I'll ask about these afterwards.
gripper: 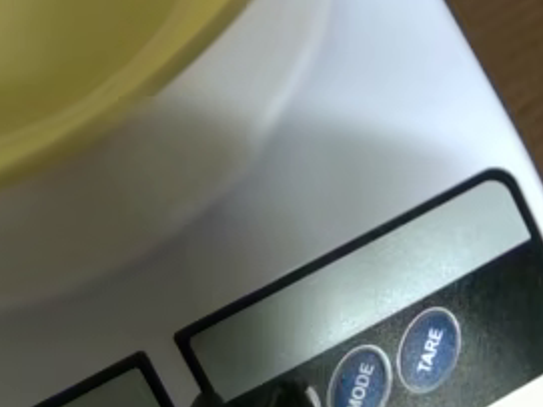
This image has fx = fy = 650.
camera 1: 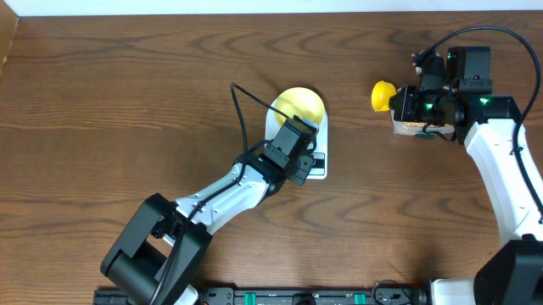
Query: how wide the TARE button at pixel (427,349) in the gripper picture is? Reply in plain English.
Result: 1.1 cm or so.
